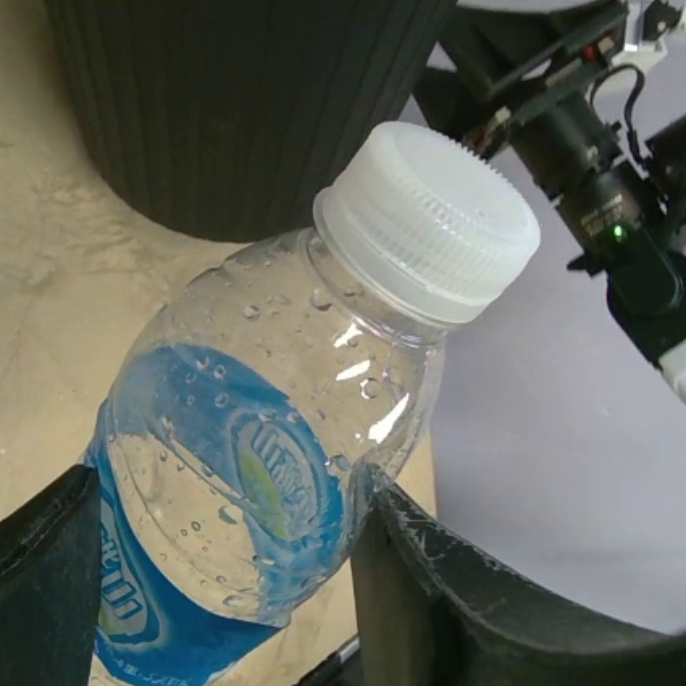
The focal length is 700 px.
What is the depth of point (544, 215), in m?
0.704
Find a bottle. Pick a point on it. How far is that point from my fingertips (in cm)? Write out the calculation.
Where the fingertips would meet: at (232, 475), depth ≈ 14.8 cm
Bottle: at (273, 394), depth ≈ 10.8 cm
Forward = object depth - fingertip depth = 10.8 - 14.8 = -4.0 cm
Right of the fingertips ≈ 0.8 cm
Down from the fingertips ≈ -1.9 cm
Straight-line distance = √(forward² + right² + down²) = √((-4.0)² + 0.8² + (-1.9)²) = 4.5 cm
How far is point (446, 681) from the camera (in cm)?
6.2
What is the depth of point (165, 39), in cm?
28.6
